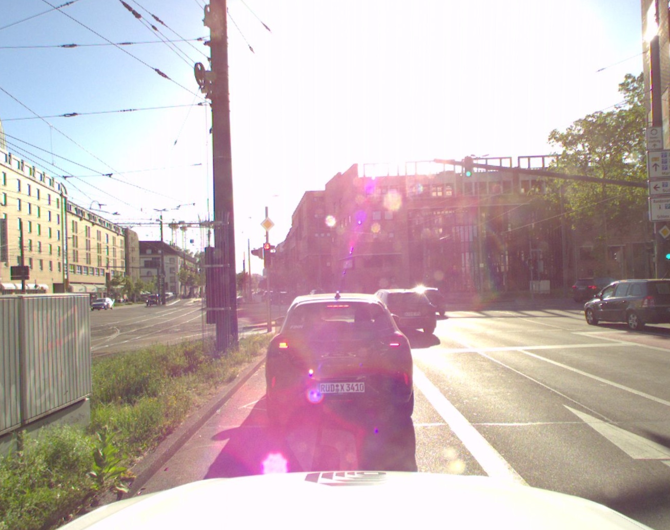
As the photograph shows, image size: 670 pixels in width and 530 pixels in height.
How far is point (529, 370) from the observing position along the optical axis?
28.4 feet

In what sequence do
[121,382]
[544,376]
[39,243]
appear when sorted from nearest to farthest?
1. [121,382]
2. [544,376]
3. [39,243]

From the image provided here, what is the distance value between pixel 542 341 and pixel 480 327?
4.76 m

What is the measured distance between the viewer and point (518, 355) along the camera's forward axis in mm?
10492

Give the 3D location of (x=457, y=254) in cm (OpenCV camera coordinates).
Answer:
(1762, -140, 7168)

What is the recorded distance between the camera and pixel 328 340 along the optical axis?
18.0 ft

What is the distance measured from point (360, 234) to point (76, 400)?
70688 mm

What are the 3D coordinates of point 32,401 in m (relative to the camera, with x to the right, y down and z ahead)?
(-2.60, 1.16, 4.25)

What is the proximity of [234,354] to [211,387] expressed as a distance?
3.45 m

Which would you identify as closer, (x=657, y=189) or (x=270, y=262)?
(x=270, y=262)

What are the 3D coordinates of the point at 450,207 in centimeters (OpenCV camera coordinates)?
(1735, -841, 7444)

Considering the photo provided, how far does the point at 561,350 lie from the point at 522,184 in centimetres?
6823

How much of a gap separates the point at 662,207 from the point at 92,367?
21995 millimetres

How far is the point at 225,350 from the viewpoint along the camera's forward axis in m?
10.6

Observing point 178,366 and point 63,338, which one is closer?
point 63,338

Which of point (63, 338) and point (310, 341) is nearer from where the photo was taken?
point (63, 338)

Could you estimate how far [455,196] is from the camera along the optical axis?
74703 mm

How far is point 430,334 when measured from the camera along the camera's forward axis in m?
15.3

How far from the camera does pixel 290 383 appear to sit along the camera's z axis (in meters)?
5.33

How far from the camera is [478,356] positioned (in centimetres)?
1042

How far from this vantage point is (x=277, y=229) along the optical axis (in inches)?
719

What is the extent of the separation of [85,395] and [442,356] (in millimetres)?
7257

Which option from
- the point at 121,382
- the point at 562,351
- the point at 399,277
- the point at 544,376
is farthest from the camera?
the point at 399,277
